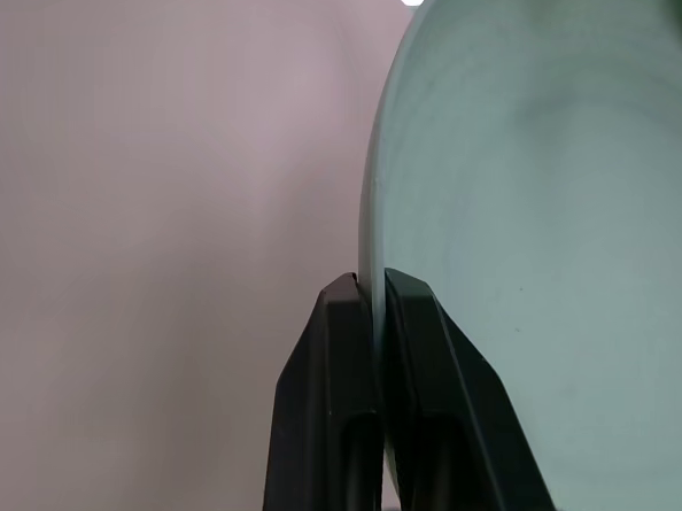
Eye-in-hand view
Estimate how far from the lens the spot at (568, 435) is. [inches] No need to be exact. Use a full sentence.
The distance from the camera to the spot at (568, 435) is 5 inches.
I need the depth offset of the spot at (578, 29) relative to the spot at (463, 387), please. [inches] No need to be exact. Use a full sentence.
Seen from the camera, the spot at (578, 29) lies further off than the spot at (463, 387) by about 3 inches.
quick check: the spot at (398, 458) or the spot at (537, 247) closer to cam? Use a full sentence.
Out of the spot at (398, 458) and the spot at (537, 247), closest to the camera is the spot at (398, 458).
